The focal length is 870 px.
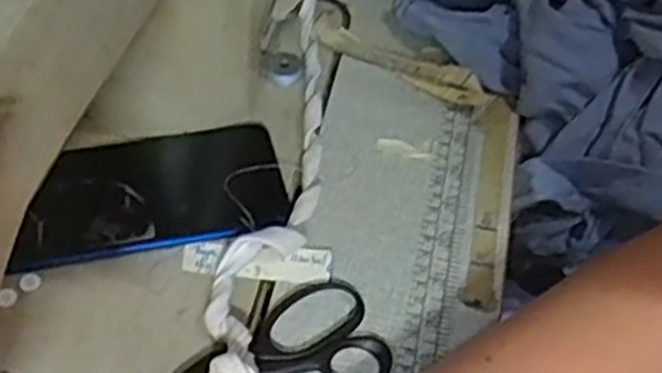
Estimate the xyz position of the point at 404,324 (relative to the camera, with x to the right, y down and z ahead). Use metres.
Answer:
(0.036, 0.068, 0.424)

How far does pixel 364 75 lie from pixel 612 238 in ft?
0.601

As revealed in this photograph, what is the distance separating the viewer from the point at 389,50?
559 millimetres

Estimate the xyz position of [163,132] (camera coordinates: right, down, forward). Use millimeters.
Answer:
(-96, -31, 494)

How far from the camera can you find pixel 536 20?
0.523 m

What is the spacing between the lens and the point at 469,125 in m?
0.519

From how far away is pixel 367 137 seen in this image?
508 mm

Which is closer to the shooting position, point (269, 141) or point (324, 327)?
point (324, 327)

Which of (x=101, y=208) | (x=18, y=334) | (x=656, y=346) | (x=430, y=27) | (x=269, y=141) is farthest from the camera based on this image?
(x=430, y=27)

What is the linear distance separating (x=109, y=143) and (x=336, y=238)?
0.145 metres

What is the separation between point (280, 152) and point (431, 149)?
0.086m

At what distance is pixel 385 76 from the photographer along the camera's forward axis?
1.798 feet

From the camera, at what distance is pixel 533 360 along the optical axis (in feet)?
1.144

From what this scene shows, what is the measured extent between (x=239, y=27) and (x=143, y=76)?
5.8cm

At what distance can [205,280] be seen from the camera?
0.429 metres

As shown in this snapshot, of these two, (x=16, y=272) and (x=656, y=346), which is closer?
(x=656, y=346)

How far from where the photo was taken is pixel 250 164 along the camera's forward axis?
19.27 inches

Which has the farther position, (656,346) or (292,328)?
(292,328)

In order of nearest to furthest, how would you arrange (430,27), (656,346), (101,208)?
(656,346) → (101,208) → (430,27)

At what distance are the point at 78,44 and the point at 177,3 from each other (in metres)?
0.156

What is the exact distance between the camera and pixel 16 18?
9.41 inches

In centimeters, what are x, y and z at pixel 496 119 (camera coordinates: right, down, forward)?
(9.7, -3.9, 52.3)

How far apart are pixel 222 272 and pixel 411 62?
204 mm
